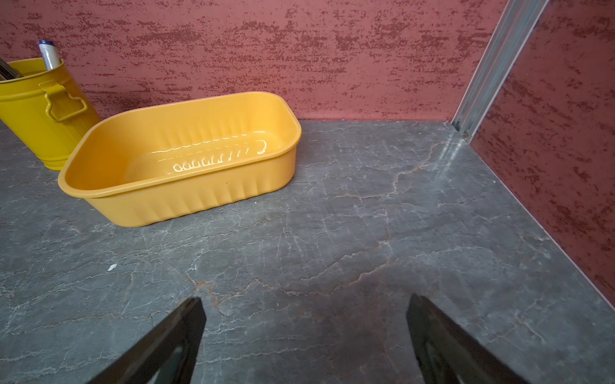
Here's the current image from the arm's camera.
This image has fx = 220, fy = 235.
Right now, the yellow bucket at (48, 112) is 38.8 centimetres from the gripper tips.
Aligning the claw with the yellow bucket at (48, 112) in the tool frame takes 32.1 centimetres to the left and 4.6 centimetres up.
